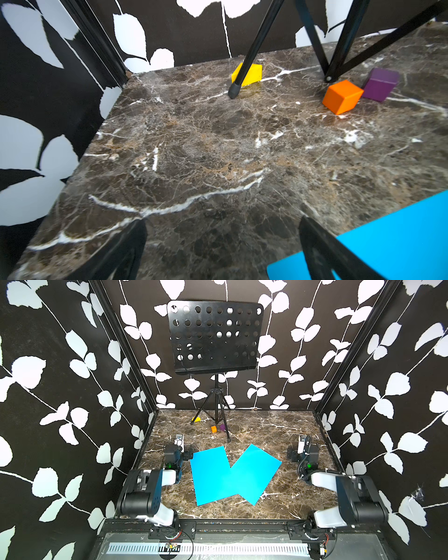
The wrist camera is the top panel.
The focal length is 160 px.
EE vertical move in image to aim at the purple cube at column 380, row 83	up
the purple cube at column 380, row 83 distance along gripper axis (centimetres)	15.8
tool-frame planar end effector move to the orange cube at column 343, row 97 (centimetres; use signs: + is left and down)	-16.2, -3.8
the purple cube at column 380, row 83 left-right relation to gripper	right
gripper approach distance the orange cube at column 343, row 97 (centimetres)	14.2
